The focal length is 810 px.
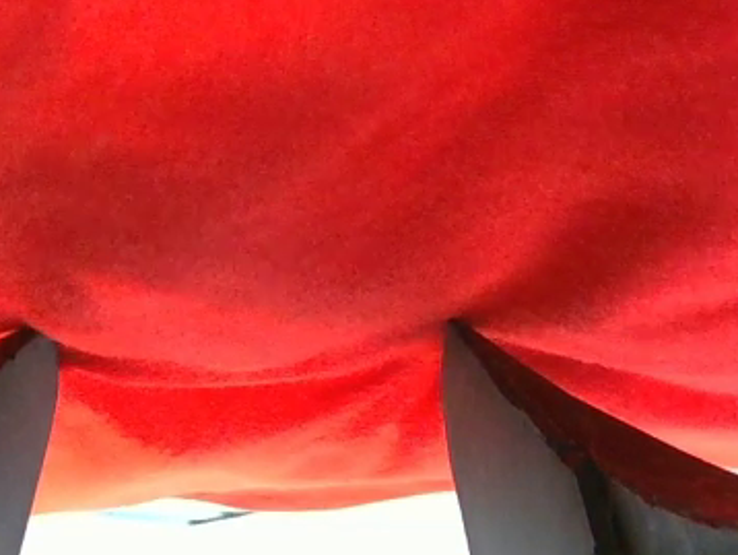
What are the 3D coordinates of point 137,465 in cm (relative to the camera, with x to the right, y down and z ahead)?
(-4.6, 3.7, 15.9)

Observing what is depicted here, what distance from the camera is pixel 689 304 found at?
0.126 m

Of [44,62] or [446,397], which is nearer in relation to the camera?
[44,62]

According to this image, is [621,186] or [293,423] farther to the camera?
[293,423]

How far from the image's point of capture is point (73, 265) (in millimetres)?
114

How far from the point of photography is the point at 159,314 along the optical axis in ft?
0.407

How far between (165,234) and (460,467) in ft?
0.199

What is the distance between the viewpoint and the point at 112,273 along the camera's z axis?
11.6cm

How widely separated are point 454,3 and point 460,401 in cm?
6.6

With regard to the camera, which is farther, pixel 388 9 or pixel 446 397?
pixel 446 397

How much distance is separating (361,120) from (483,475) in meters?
0.054

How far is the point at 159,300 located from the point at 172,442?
44 millimetres

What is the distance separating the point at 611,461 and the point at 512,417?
0.063 ft

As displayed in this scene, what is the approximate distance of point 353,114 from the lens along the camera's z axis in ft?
0.331

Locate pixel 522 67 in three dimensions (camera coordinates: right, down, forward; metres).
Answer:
(0.019, -0.026, 0.101)

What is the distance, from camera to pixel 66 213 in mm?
108

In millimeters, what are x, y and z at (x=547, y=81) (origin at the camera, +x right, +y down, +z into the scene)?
(22, -24, 103)

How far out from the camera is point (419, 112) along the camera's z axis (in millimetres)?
102

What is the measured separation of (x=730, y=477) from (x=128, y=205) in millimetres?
77

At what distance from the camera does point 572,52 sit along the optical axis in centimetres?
10.0

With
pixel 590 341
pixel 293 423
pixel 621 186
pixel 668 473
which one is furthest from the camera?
pixel 293 423

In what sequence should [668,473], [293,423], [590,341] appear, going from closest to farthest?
1. [668,473]
2. [590,341]
3. [293,423]

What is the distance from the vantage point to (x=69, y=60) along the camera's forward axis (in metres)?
0.091
